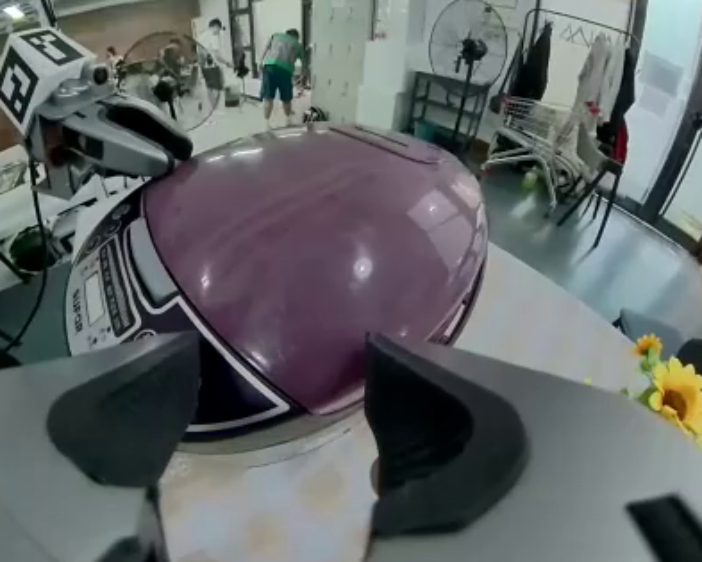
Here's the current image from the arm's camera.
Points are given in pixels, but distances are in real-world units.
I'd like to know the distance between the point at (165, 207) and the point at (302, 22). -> 4.87 m.
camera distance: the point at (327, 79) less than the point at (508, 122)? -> No.
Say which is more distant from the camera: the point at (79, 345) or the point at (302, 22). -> The point at (302, 22).
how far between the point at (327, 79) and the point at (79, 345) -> 3.77 m.
